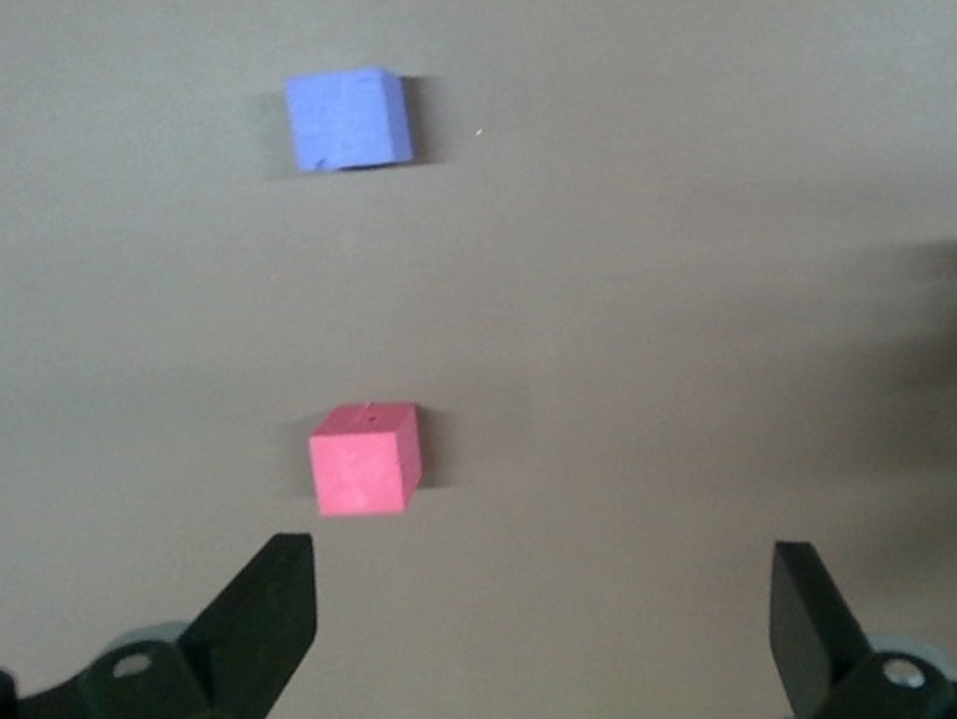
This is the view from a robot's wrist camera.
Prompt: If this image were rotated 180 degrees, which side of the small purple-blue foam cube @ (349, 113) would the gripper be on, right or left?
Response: left

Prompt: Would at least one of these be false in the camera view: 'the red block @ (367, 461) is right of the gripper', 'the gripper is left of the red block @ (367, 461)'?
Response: yes

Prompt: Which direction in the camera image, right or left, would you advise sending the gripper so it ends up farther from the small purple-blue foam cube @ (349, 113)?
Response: right

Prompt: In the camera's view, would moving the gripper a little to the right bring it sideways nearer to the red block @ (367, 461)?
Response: no

